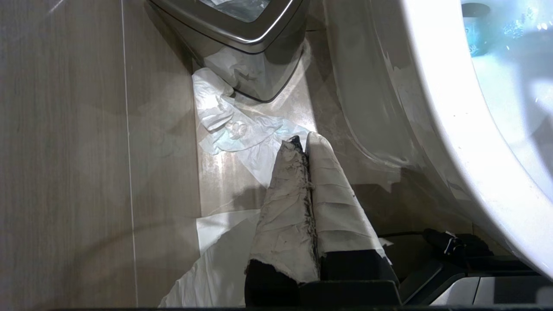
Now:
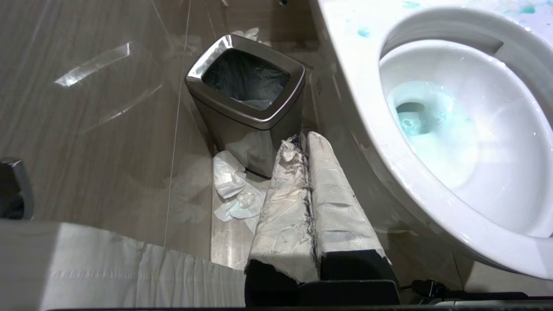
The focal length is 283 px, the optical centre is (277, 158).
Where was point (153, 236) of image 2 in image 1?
[113, 218]
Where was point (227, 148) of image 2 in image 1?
[207, 63]
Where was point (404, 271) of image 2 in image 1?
[414, 206]
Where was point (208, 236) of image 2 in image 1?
[195, 173]
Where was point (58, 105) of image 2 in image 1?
out of view
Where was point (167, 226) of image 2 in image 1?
[133, 194]
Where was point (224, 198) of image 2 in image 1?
[210, 130]
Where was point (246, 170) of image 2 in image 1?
[234, 91]
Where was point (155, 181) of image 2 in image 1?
[100, 146]
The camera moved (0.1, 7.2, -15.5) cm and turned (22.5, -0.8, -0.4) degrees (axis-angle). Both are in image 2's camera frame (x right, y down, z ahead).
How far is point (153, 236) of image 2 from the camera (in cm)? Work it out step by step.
Match in image 1: (113, 218)
Lens distortion: small
With the camera's turn undone = (113, 218) rotated by (-22.5, 0.8, 0.4) degrees = (88, 350)
Disparity in y = 350 - 236 = 114 px
Pixels from centre = 350 - 158 = 192 px
Depth = (focal length * move down - pixels from centre * move ahead) / disparity = (283 * 7.2 - 192 * (-15.5)) / 114 = (2037.6 - (-2976)) / 114 = 5013.6 / 114 = 44.0 cm
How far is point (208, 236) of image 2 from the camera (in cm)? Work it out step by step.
Match in image 1: (195, 173)
Lens distortion: small
With the camera's turn undone = (195, 173) rotated by (-22.5, 0.8, 0.4) degrees = (190, 292)
Disparity in y = 292 - 236 = 56 px
Pixels from centre = 292 - 158 = 134 px
Depth = (focal length * move down - pixels from centre * move ahead) / disparity = (283 * 7.2 - 134 * (-15.5)) / 56 = (2037.6 - (-2077)) / 56 = 4114.6 / 56 = 73.5 cm
